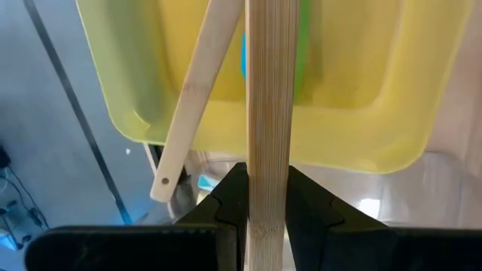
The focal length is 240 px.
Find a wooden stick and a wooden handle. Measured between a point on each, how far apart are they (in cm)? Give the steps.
Wooden stick: at (272, 14), depth ≈ 6.6 cm
Wooden handle: at (223, 11), depth ≈ 12.4 cm
Offset in the image plane ≈ 3.6 cm
Depth offset = 12.4 − 6.6 = 5.8 cm
Distance = √(offset in the image plane² + depth offset²) = √(3.6² + 5.8²) = 6.8 cm
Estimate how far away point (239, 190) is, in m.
0.082
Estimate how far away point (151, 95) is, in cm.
19.0
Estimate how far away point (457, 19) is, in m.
0.137
